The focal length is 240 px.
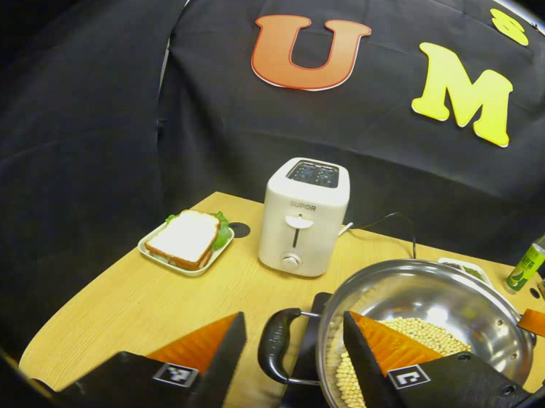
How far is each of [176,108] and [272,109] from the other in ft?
0.953

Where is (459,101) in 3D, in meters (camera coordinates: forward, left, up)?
(0.404, -0.473, 0.326)

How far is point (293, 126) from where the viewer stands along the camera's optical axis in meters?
0.547

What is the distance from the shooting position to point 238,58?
501mm

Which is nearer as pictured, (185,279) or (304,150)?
(185,279)

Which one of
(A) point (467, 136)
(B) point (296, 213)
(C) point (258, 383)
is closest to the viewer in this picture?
(C) point (258, 383)

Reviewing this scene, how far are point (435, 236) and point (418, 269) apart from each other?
1.465 feet

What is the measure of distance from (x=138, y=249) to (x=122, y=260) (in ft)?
0.125

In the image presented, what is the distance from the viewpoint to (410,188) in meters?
0.515

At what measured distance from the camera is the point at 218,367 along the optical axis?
0.082 metres

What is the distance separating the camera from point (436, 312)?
0.189m

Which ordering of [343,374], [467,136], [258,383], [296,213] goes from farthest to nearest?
[467,136]
[296,213]
[258,383]
[343,374]

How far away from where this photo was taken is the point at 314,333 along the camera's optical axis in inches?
8.60

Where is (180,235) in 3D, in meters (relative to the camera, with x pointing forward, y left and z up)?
(0.362, 0.155, -0.057)

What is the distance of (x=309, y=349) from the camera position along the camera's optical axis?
0.196 m

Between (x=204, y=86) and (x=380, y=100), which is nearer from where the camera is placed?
(x=380, y=100)

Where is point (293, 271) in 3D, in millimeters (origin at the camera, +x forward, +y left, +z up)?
(352, -32, -122)

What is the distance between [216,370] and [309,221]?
0.250 m

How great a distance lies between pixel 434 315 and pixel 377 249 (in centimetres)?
26.0

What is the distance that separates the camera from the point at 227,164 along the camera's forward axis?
2.057 ft

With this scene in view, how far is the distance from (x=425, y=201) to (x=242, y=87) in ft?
1.932

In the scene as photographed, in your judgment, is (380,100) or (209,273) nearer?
(209,273)

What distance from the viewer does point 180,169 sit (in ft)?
2.190
